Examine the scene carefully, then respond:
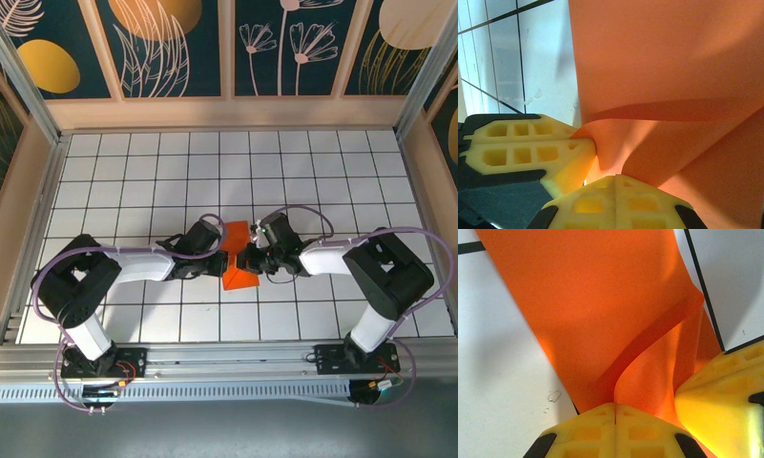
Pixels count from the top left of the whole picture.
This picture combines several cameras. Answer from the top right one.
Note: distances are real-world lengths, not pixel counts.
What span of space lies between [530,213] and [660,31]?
0.10m

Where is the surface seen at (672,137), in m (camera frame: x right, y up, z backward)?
(0.024, -0.008, -0.072)

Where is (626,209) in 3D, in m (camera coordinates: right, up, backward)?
(0.005, -0.031, -0.062)

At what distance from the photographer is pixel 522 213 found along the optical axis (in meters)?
0.09

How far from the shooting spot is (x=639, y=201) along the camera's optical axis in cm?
7.1

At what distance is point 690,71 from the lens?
2.72 inches

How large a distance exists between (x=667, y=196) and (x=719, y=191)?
0.78 inches

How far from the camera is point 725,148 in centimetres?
6.5

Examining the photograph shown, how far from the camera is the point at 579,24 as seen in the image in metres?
0.11

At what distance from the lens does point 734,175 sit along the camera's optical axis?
0.213 feet

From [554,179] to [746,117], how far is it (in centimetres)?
7.9

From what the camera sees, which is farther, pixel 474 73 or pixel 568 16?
pixel 474 73

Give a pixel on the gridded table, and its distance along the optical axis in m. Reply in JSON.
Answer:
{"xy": [539, 62], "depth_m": 0.156}

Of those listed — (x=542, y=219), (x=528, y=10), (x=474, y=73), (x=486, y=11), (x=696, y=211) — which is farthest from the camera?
(x=474, y=73)

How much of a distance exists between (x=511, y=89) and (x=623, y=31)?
17.7cm

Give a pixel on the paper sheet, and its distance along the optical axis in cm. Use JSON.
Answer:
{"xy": [663, 62], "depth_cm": 7.6}

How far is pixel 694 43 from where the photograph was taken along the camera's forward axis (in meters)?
0.07

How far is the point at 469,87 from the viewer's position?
40.7 cm

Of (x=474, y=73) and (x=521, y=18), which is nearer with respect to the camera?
(x=521, y=18)
